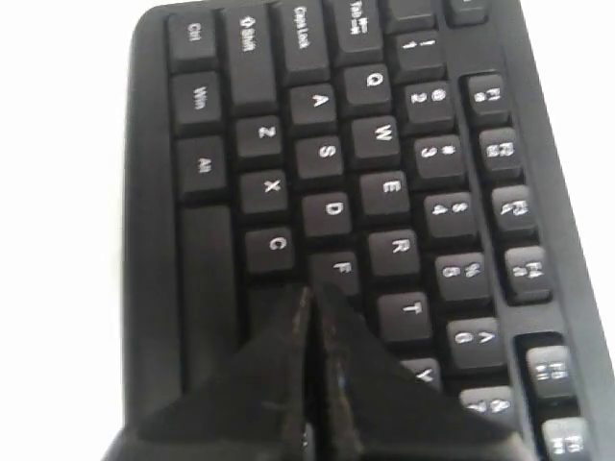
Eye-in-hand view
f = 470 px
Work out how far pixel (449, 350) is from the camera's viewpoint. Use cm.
roughly 14 centimeters
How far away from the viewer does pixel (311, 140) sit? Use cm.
roughly 15 centimeters
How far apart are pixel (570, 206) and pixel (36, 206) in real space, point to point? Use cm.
roughly 18 centimeters
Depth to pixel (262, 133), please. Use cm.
roughly 15 centimeters
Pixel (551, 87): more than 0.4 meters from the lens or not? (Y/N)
N
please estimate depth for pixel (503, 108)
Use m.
roughly 0.15 meters
